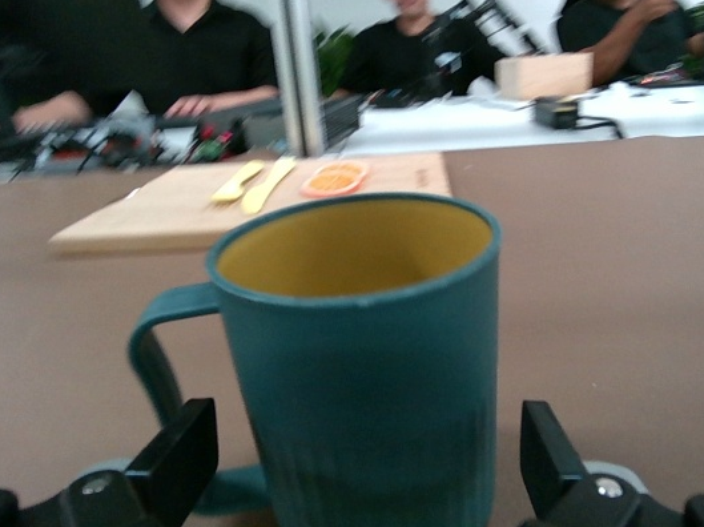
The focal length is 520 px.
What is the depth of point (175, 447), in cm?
12.2
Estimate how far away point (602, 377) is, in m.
0.233
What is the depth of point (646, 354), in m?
0.246
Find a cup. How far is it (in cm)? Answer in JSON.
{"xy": [353, 301], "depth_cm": 11.4}
